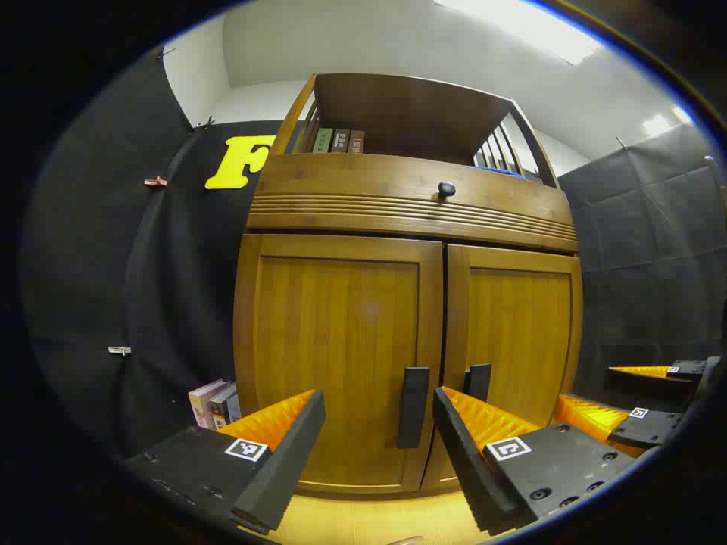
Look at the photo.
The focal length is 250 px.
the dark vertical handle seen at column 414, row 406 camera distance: 9.9 inches
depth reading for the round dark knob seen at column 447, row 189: 12.3 inches
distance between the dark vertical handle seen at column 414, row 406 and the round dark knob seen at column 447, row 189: 13.2 inches
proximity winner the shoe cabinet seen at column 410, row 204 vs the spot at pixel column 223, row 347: The shoe cabinet seen at column 410, row 204
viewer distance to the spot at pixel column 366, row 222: 12.7 inches
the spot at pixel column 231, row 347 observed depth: 27.0 inches
